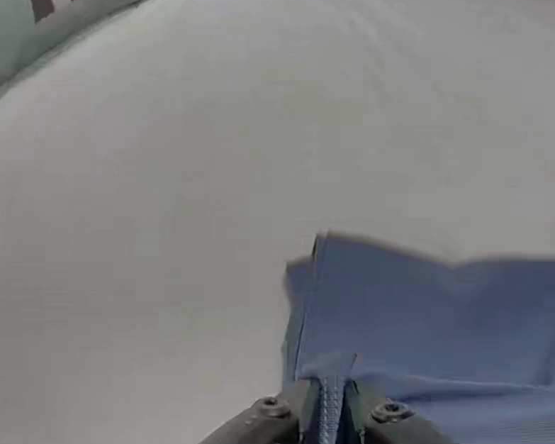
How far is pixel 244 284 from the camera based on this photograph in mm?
190

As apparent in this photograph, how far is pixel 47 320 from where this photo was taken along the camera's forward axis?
0.179m

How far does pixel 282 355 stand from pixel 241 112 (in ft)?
0.608

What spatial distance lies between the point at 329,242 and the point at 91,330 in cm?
12.5

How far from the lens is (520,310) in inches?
6.50

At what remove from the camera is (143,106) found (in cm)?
29.8

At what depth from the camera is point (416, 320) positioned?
0.548ft

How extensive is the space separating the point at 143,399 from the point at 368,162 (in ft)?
0.601

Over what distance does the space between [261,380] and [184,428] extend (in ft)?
0.123

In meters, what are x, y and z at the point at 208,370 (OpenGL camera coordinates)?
(-0.030, -0.062, -0.163)

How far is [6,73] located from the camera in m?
0.333

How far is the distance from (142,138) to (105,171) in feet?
0.124

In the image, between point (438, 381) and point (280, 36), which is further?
point (280, 36)

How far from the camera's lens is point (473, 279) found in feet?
0.586

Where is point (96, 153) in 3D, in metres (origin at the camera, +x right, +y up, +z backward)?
(-0.126, 0.046, -0.261)

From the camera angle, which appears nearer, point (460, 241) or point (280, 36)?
point (460, 241)

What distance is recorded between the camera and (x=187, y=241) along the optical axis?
0.687ft

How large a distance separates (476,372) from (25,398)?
0.200 metres

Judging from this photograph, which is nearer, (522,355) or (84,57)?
(522,355)

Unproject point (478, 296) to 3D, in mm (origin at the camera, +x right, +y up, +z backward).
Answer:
(94, -36, -173)

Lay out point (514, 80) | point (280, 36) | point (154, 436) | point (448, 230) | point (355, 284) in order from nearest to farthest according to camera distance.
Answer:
point (154, 436), point (355, 284), point (448, 230), point (514, 80), point (280, 36)

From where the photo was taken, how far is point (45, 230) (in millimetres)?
217

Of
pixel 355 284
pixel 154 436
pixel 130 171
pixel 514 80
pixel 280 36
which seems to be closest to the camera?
pixel 154 436
